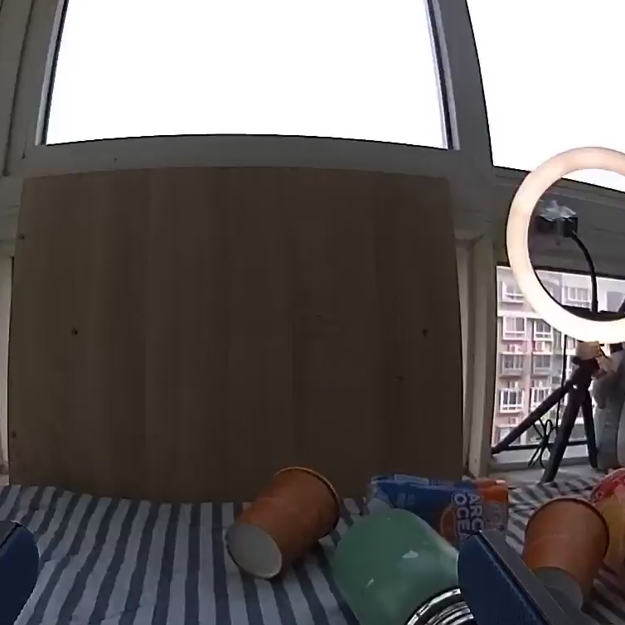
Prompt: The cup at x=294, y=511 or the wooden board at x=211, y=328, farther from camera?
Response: The wooden board

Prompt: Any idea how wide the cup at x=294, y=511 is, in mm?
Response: 60 millimeters

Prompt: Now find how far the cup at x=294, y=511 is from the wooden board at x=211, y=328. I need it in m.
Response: 0.263 meters

